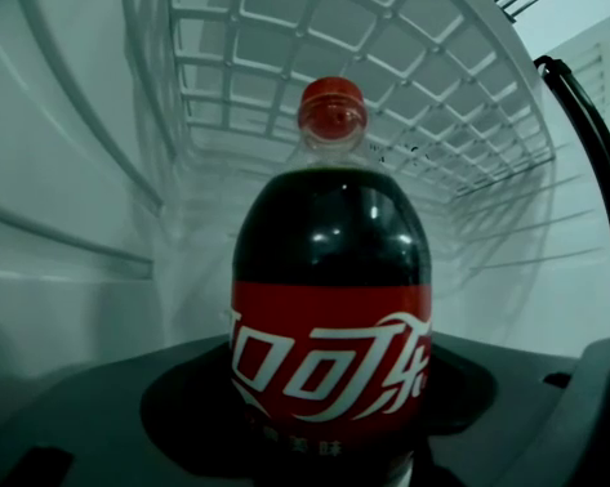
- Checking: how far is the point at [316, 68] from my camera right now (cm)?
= 17.0
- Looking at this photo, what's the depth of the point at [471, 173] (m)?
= 0.180
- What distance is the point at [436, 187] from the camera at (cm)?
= 22.9
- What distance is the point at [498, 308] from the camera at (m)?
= 0.172
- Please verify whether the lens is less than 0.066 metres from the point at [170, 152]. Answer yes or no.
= No.
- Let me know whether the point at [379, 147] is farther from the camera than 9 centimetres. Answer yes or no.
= Yes.
